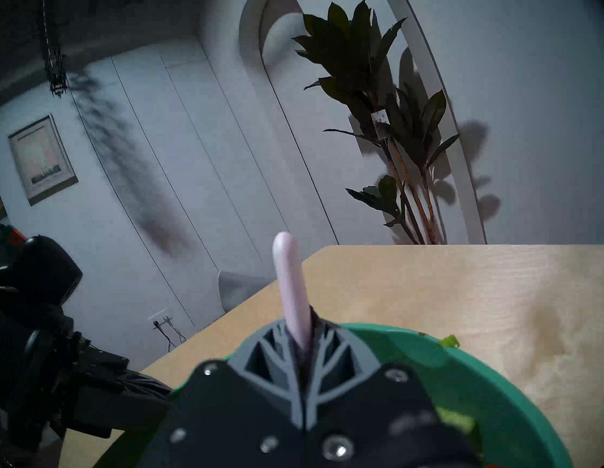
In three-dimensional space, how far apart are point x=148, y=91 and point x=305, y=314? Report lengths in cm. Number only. 258.1
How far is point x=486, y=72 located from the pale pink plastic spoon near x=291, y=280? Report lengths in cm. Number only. 145.9
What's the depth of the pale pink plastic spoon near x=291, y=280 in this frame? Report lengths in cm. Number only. 9.3
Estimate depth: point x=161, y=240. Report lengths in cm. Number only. 202.3
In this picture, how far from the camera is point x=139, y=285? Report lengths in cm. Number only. 192.5
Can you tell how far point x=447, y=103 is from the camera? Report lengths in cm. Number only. 122.8
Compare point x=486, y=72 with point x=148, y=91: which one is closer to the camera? point x=486, y=72
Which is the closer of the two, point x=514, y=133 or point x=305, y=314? point x=305, y=314
